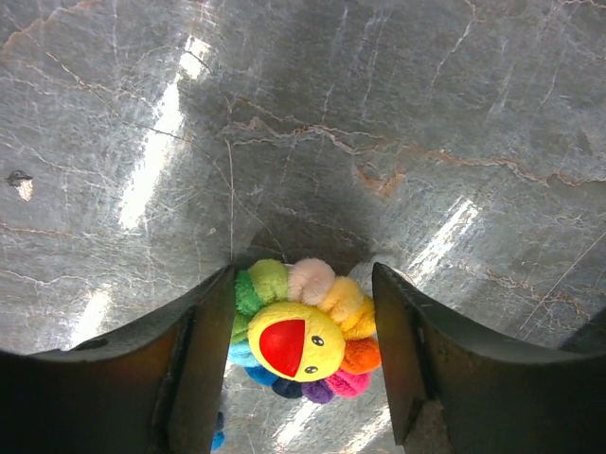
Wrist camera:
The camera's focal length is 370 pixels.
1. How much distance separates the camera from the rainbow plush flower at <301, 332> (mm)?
Its depth is about 133 mm.
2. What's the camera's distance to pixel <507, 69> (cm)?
It's roughly 12.5 cm from the lens.
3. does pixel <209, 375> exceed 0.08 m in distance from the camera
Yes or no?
yes
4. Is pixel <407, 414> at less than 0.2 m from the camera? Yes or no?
yes
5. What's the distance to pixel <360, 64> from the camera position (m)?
The depth is 0.120 m.
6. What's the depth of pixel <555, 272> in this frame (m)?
About 0.170 m from the camera.
